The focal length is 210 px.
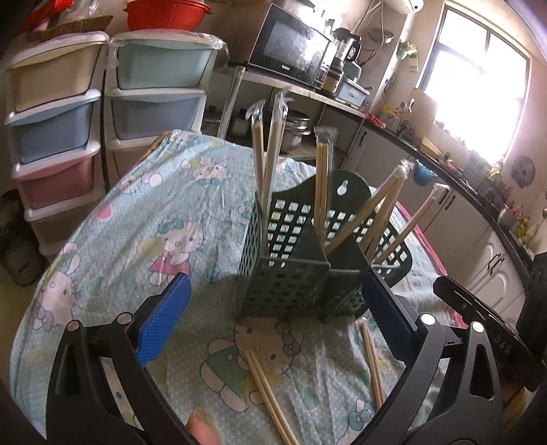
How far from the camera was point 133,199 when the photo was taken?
28.7 cm

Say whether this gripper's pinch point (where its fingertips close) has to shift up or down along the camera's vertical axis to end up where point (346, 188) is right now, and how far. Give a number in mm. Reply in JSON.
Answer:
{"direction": "up", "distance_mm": 66}

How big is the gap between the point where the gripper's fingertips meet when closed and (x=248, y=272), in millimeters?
58

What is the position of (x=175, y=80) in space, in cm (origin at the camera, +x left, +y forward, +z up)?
(28.8, 47.9, 41.0)

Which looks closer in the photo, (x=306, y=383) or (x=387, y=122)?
(x=306, y=383)

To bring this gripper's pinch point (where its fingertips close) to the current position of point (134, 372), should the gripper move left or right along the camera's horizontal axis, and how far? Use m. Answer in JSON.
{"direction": "left", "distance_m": 0.042}

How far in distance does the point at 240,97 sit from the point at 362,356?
1189mm

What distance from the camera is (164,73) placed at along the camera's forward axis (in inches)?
17.15

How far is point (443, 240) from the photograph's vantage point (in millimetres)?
1164

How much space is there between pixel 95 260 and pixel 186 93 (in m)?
0.527

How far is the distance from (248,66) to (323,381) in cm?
80.9

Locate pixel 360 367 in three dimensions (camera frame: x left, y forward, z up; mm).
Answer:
(-106, 193, -182)

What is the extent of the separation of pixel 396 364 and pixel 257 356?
0.198 m

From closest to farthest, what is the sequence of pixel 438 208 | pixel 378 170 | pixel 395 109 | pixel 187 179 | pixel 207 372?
pixel 207 372 < pixel 187 179 < pixel 438 208 < pixel 378 170 < pixel 395 109

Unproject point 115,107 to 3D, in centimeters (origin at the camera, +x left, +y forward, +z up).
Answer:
(44.8, 41.3, 31.6)

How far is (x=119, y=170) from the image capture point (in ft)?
1.839

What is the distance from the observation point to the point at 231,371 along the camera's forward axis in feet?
0.537

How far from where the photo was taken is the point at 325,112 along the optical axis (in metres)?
1.554

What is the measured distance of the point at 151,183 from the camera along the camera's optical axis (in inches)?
13.02

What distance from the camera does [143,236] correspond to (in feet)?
0.816

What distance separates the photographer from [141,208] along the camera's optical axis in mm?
284

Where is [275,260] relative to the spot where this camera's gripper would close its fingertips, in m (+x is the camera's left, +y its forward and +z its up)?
(-0.002, 0.026, 0.003)

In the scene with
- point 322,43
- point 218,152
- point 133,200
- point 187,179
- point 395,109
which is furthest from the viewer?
point 395,109

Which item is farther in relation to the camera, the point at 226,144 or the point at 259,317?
the point at 226,144

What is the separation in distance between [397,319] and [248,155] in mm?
532

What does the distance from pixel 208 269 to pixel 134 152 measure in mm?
512

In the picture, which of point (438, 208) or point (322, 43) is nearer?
point (322, 43)
